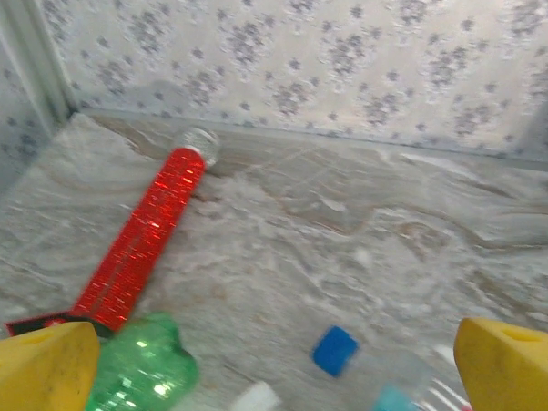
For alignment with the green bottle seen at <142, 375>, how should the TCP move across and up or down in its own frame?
0.079 m to the left and 0.112 m down
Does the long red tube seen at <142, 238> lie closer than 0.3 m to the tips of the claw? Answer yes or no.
Yes
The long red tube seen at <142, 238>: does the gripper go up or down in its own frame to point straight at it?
Down
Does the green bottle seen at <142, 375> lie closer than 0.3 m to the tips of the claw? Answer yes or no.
Yes
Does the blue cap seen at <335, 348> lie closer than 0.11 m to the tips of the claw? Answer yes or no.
No
